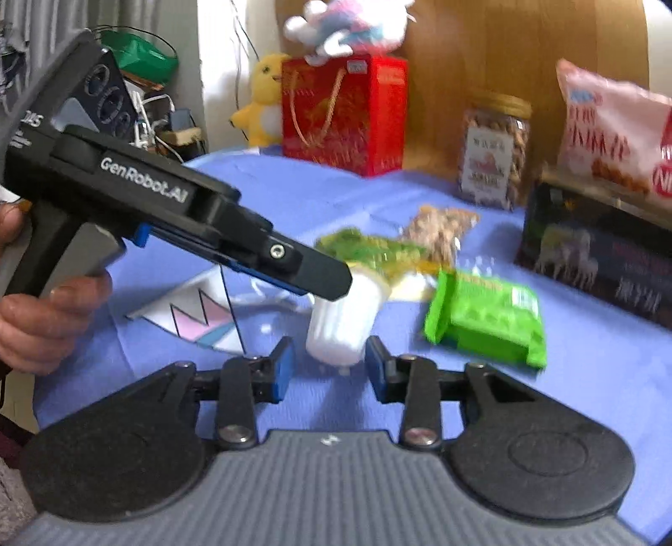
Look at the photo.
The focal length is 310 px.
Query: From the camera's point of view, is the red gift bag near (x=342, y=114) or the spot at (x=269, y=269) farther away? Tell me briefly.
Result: The red gift bag near (x=342, y=114) is farther.
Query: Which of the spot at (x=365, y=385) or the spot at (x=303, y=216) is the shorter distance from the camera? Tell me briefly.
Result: The spot at (x=365, y=385).
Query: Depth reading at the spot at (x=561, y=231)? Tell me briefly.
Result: About 198 millimeters.
